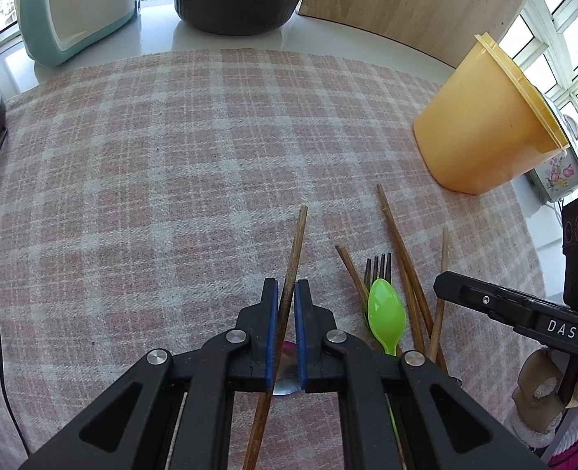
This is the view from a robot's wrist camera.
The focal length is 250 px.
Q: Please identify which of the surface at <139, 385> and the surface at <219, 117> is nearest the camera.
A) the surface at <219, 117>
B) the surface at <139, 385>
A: B) the surface at <139, 385>
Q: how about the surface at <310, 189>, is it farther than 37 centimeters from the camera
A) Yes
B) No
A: B) No
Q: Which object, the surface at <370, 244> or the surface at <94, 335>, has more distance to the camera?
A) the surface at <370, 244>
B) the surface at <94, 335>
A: A) the surface at <370, 244>
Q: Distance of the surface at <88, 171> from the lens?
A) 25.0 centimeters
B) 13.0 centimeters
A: B) 13.0 centimeters
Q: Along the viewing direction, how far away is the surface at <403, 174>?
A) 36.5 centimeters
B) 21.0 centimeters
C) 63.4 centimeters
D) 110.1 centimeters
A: B) 21.0 centimeters
